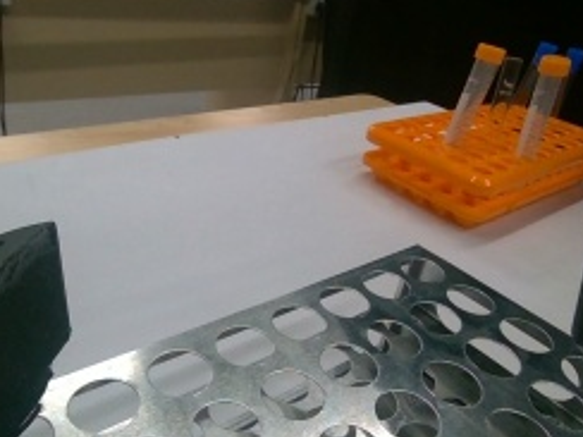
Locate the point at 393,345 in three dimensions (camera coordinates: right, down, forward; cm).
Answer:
(3.4, 4.3, 17.7)

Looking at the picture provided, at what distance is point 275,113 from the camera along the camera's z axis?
2.206ft

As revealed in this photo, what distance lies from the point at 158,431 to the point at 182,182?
0.309 m

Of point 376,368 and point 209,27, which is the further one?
point 209,27

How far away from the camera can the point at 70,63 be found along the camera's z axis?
1.510m

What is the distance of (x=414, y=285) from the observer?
210 millimetres

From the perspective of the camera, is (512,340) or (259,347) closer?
(259,347)

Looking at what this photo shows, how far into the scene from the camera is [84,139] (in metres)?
0.509

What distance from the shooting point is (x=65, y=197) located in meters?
0.374

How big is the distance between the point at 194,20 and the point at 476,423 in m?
1.717

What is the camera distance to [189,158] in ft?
1.530

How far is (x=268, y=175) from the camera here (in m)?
0.458

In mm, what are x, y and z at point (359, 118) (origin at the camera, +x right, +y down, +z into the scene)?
(82, -122, 643)

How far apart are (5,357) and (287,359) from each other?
10.2 cm

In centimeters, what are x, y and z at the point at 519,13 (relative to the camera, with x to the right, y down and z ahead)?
(51.3, -46.4, 120.5)

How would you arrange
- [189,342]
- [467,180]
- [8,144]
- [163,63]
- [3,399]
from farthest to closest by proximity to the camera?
[163,63], [8,144], [467,180], [189,342], [3,399]

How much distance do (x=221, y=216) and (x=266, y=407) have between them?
0.821 feet

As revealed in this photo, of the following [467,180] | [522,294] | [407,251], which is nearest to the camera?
[407,251]

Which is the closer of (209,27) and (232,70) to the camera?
(209,27)

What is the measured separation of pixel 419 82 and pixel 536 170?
1097 millimetres

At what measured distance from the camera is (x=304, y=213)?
408 millimetres

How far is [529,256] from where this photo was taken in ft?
1.318

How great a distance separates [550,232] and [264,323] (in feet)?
1.150
